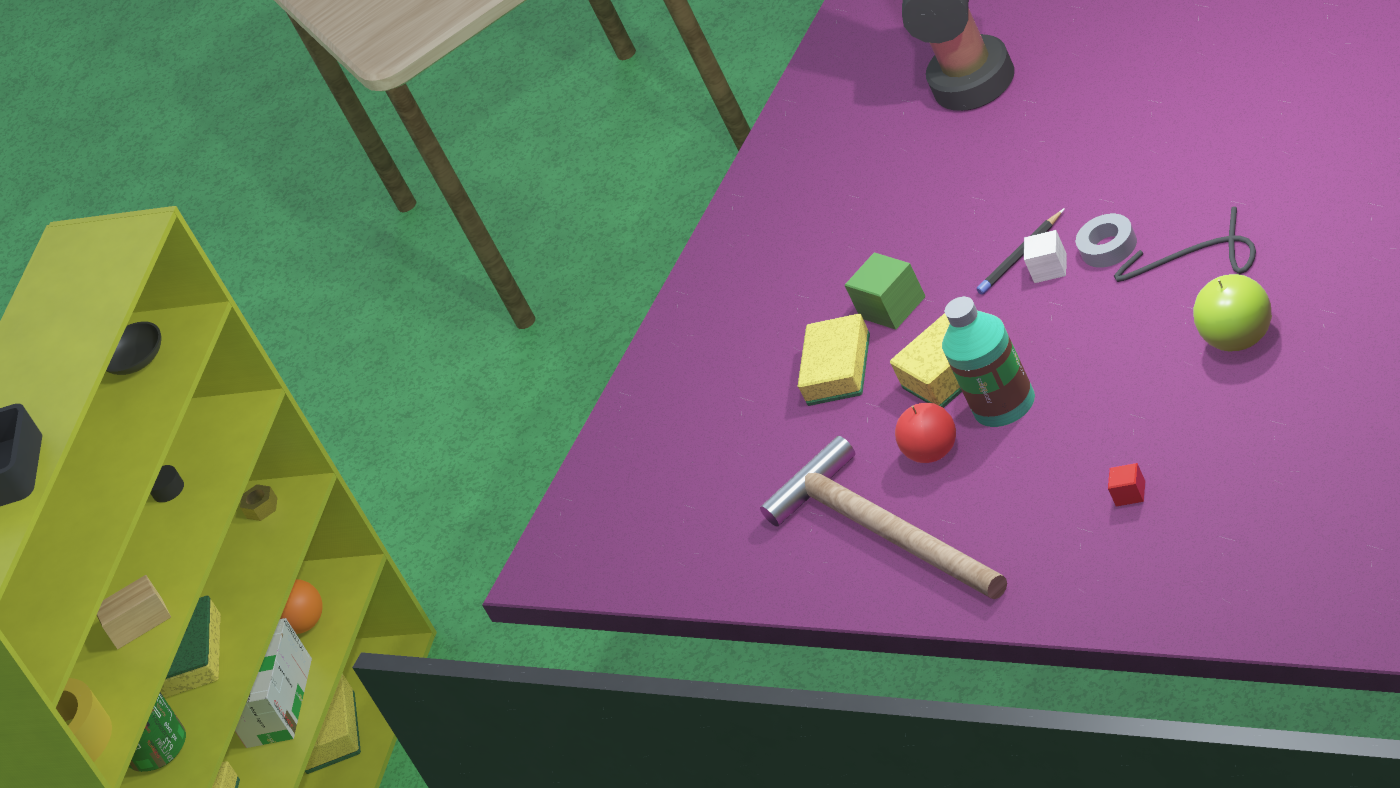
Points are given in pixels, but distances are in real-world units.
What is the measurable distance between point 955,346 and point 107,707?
1147 millimetres

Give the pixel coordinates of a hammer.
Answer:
[875,518]

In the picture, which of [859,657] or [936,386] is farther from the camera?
[859,657]

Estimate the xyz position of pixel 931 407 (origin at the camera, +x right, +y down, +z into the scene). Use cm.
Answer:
(23.0, 1.3, 440.0)

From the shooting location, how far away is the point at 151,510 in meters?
5.16

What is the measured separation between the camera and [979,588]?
4243 millimetres

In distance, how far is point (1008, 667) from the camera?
16.720 ft

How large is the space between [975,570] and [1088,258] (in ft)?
1.45

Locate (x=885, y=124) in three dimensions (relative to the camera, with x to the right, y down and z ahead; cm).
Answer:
(20.3, -29.5, 484.4)

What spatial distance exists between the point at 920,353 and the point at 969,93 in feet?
1.38

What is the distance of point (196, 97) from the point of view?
6.59m

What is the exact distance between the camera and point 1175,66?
472.6cm

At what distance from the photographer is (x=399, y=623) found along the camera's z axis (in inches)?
216.97

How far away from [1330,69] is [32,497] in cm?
145.6

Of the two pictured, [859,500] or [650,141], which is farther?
[650,141]

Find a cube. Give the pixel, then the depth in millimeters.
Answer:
[885,290], 4561 millimeters

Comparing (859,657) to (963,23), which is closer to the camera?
(963,23)

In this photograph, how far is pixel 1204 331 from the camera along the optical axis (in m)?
4.34

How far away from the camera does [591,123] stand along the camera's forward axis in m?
6.17
